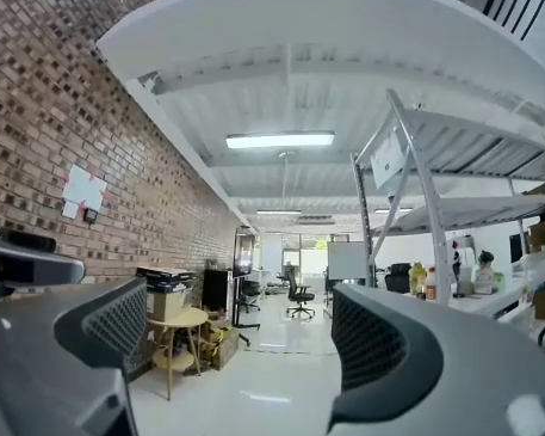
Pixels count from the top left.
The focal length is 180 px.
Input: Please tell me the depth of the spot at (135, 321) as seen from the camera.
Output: approximately 0.06 metres
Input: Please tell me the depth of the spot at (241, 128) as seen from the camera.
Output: approximately 2.14 metres
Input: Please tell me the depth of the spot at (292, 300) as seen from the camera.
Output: approximately 4.02 metres
